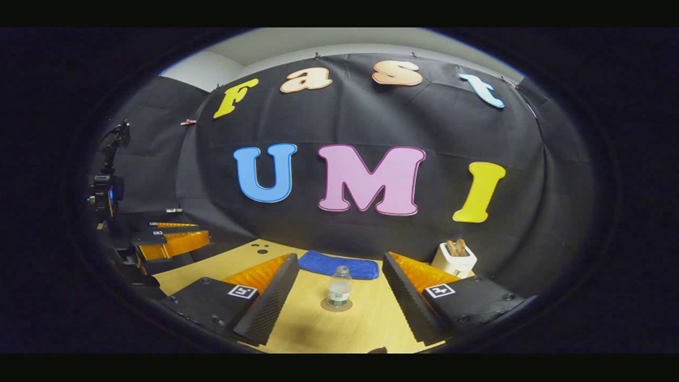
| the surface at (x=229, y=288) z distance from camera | 6.6 cm |
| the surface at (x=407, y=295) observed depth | 8.0 cm |
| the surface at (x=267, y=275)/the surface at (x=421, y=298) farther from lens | the surface at (x=267, y=275) |
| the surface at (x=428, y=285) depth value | 8.2 cm |
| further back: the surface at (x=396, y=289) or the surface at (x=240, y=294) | the surface at (x=396, y=289) |
